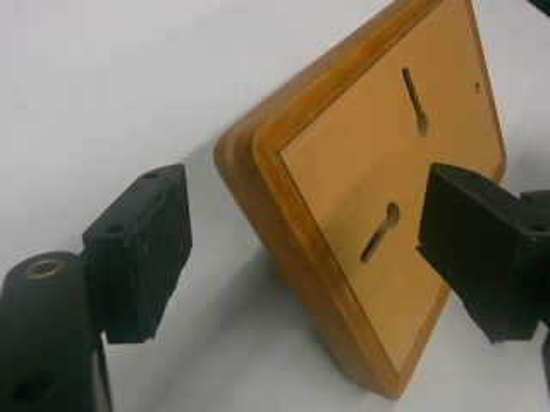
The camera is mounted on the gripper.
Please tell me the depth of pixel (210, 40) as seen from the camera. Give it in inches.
8.9 in
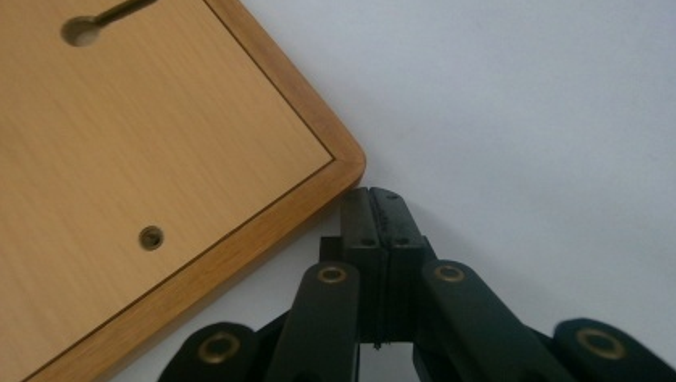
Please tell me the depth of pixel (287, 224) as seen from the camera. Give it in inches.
4.3 in
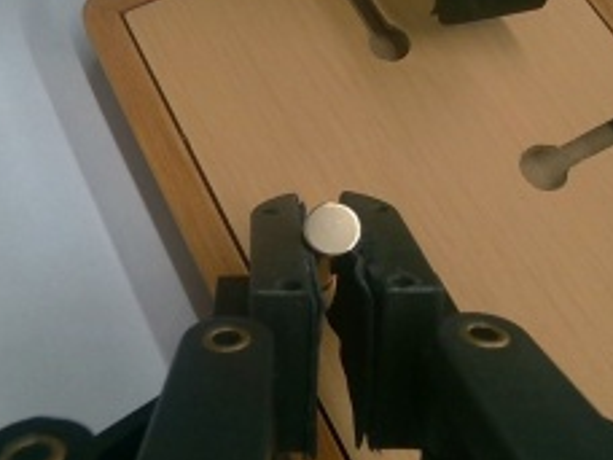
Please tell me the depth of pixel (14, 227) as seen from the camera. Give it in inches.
4.5 in
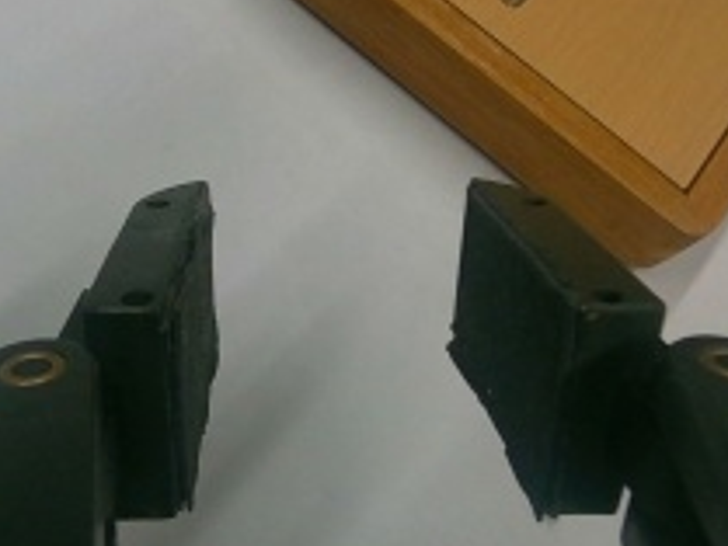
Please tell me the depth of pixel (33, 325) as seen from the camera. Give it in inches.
5.2 in
